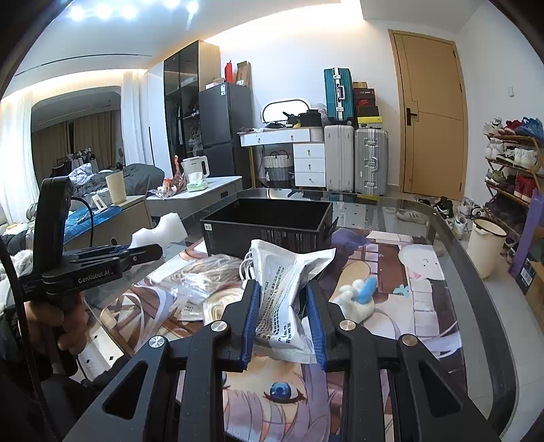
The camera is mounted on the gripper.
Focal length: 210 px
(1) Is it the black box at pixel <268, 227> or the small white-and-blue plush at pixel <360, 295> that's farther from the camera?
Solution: black box
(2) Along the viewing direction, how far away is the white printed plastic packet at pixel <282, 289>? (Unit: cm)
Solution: 11.4
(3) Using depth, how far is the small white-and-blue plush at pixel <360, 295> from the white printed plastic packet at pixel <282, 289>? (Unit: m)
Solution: 0.116
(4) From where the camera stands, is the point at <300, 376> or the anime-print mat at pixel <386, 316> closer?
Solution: point at <300, 376>
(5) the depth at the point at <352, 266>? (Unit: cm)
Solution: 29.3
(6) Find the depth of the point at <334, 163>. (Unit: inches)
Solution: 78.0
